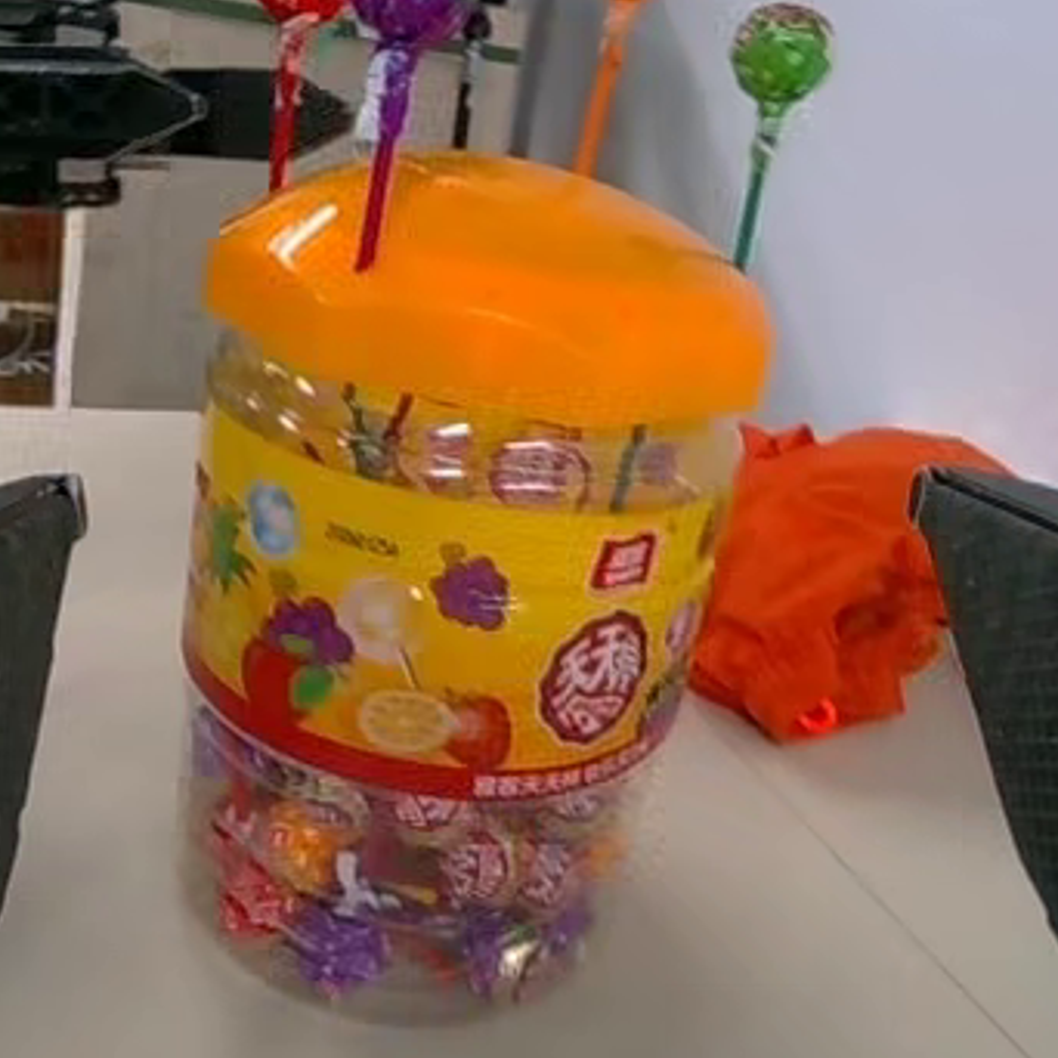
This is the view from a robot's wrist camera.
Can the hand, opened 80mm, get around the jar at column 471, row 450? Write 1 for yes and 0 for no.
0
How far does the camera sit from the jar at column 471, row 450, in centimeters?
28.1cm
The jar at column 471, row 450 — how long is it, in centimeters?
23.4cm
